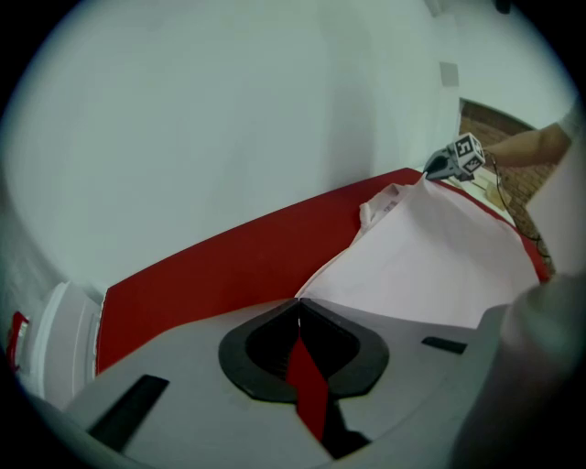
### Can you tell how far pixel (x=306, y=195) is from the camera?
32.9 centimeters

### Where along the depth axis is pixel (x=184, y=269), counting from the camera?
18.7 centimeters

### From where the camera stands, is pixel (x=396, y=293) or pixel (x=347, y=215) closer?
Pixel (x=396, y=293)

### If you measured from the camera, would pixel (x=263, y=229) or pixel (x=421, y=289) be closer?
Pixel (x=421, y=289)

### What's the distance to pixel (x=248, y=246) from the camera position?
22.3 centimeters

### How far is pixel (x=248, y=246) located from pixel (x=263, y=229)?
4.7 centimeters

